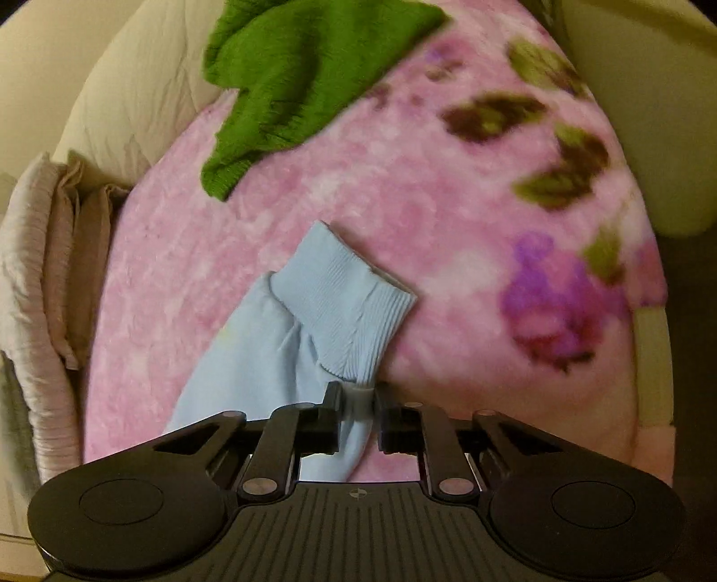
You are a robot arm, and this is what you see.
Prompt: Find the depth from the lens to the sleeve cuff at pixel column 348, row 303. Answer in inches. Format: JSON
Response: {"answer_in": 6.5}

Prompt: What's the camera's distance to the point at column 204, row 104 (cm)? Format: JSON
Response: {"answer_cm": 39.8}

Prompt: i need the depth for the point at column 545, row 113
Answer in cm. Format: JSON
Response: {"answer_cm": 13.7}

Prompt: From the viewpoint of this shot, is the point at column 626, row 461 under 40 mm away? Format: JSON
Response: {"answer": false}

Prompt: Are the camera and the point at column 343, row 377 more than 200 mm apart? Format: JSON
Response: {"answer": false}

